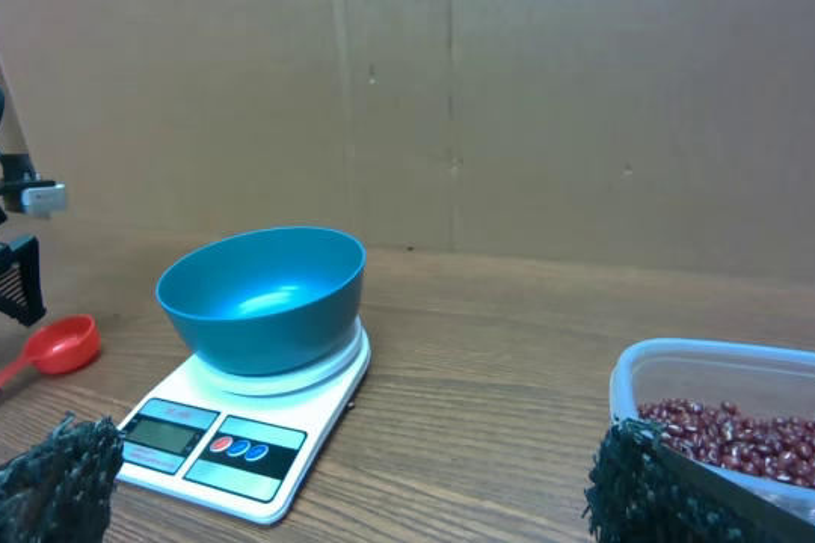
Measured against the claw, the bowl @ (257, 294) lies left.
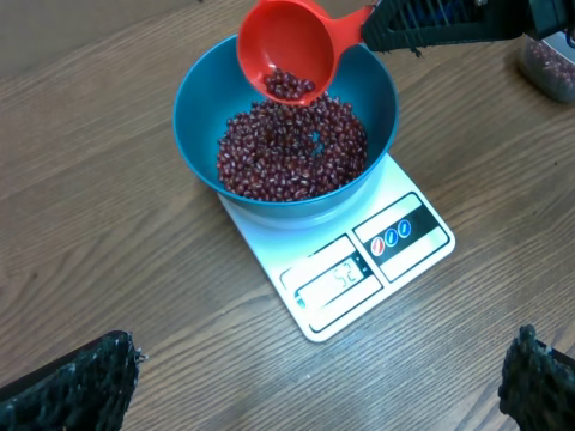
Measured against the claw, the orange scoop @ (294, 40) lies left.
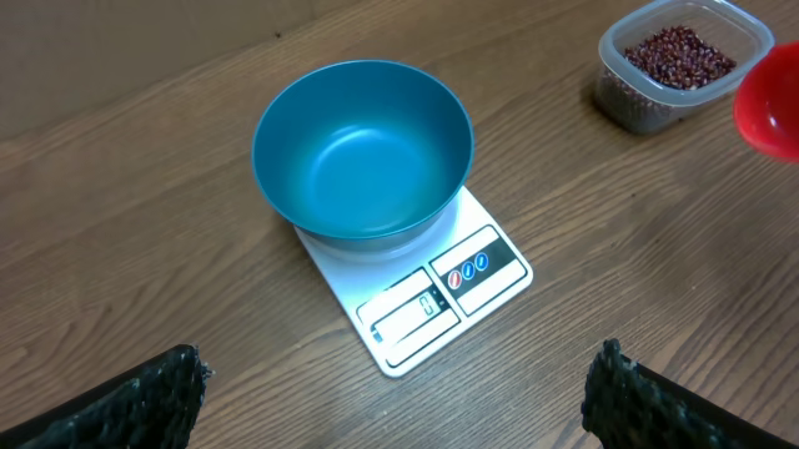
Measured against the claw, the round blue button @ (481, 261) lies right.
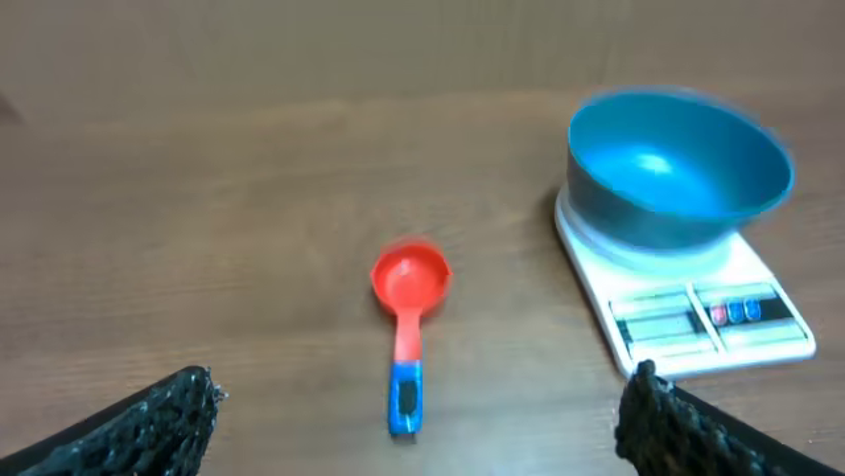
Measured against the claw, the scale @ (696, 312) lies right.
